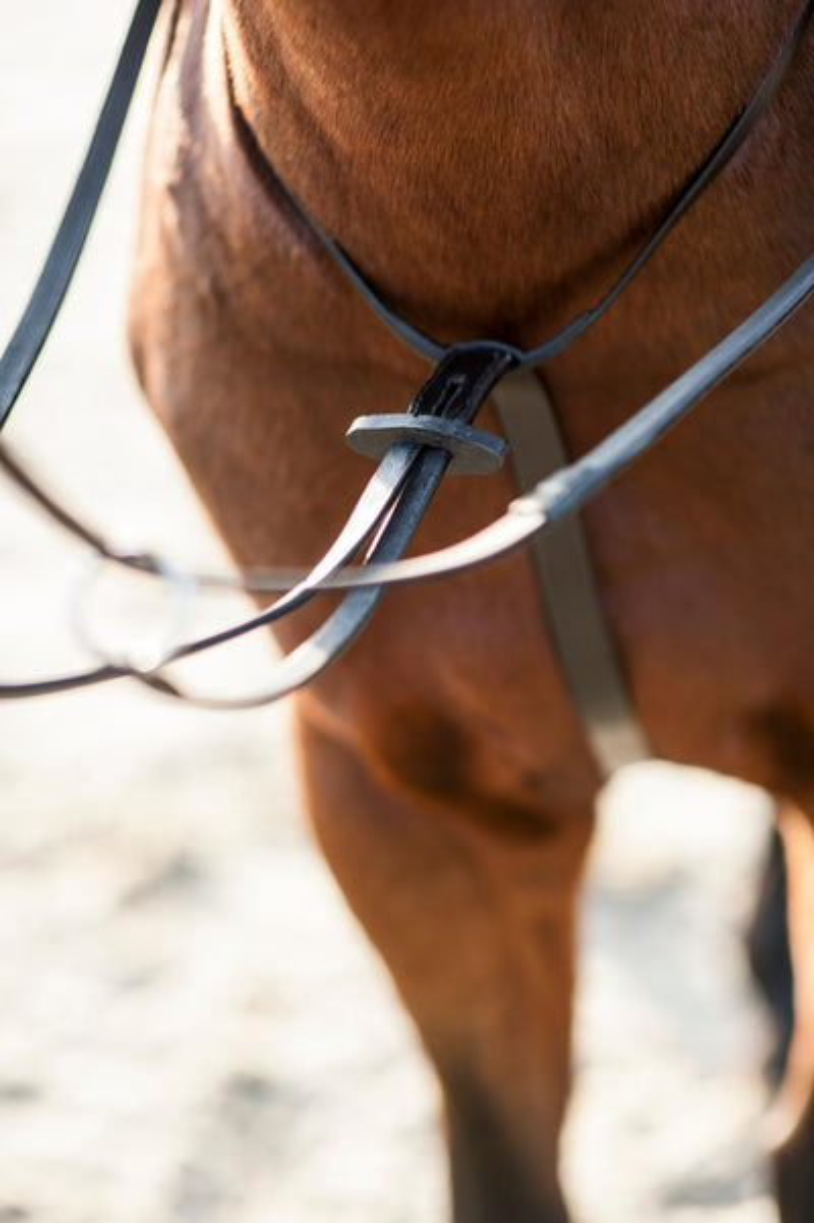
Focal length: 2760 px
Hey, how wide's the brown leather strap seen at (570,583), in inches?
Approximately 1.1 in.

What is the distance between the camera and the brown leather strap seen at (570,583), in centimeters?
Approximately 142.4 cm.

